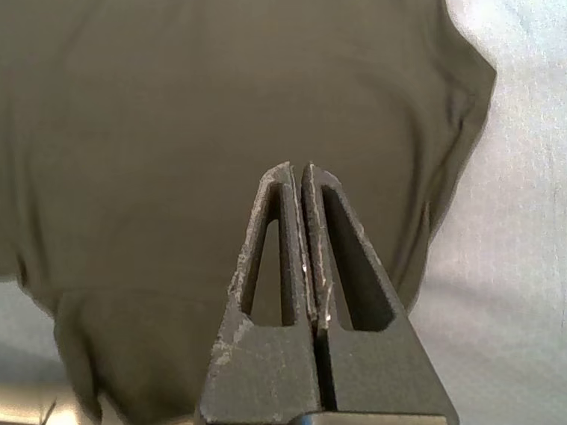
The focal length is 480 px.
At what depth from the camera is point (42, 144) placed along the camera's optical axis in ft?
0.854

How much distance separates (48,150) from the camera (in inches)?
10.24

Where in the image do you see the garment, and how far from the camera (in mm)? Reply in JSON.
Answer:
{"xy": [111, 98], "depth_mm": 264}

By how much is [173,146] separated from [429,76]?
0.147 metres

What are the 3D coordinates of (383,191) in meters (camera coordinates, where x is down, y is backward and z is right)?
(-0.011, -0.251, 0.051)

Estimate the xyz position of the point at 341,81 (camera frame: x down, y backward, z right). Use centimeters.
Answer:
(-7.3, -26.7, 3.2)

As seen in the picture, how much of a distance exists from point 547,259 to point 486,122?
7.7 cm

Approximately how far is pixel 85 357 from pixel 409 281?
21.8 centimetres

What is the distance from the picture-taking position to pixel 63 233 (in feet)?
0.866

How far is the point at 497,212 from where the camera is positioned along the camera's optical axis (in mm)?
258

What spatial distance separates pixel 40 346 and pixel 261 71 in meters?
0.241

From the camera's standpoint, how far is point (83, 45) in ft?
0.893

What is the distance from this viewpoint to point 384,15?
11.09 inches

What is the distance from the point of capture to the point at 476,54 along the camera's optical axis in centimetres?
26.9

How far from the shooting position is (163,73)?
0.267 m
